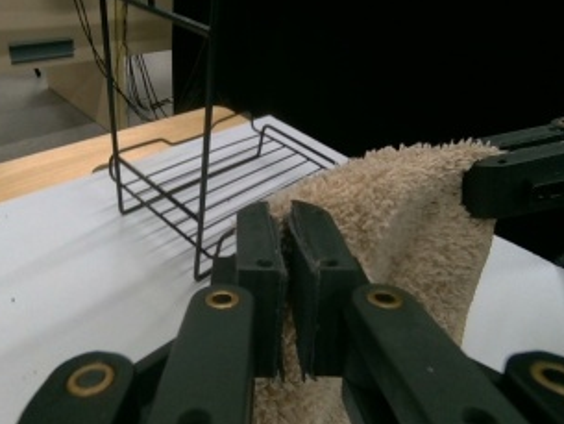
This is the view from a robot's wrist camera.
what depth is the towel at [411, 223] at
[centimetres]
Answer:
14.7 cm
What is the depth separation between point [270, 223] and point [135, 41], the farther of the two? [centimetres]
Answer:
138.9 cm
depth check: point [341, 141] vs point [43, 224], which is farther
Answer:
Point [341, 141]
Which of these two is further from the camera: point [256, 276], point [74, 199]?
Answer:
Point [74, 199]
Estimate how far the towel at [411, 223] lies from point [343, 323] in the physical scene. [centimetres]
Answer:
7.7 cm
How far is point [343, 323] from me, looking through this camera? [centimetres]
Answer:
7.9 cm
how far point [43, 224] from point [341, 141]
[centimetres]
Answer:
115.6 cm
